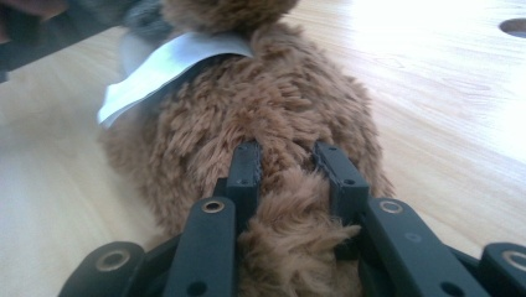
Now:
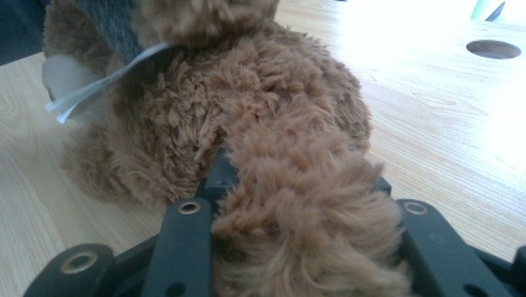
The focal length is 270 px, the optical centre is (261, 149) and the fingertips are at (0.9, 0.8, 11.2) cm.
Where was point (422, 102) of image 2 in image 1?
[454, 88]
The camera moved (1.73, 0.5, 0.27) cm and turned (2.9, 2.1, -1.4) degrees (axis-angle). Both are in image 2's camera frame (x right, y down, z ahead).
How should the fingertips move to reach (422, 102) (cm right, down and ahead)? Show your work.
In image 1: (454, 88)
Lens distortion: small
Without the rotation = (454, 88) rotated by (-2.9, -2.1, 1.4) degrees = (439, 108)
Parallax in x = 439 − 422 = 17 px
Pixels from centre = 439 − 261 = 178 px
Depth = (focal length × move right − pixels from centre × move ahead) ÷ parallax = (270 × 1.73 − 178 × 0.27) ÷ 17 = (467.1 − 48.06) ÷ 17 = 419.04 ÷ 17 = 24.6 cm
Right of the camera ≈ 14.8 cm
Down from the camera ≈ -4.4 cm
Offset = (right, down, depth) − fingertips = (14.8, -4.4, 24.6) − (0.9, 0.8, 11.2) = (13.9, -5.2, 13.4) cm
Between the fingers? no
